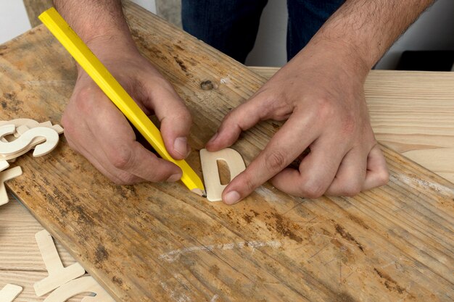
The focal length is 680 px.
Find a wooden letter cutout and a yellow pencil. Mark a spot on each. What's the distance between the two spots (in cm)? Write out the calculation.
Wooden letter cutout: pixel (54, 266), depth ≈ 50.5 cm
Yellow pencil: pixel (116, 93), depth ≈ 50.5 cm
Difference in the image plane ≈ 13.7 cm
Depth difference = 50.5 - 50.5 = 0.0 cm
Distance = √(difference in the image plane² + depth difference²) = √(13.7² + 0.0²) = 13.7 cm
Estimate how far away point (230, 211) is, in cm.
52.2
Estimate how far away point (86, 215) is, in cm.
51.9
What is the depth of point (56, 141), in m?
0.56
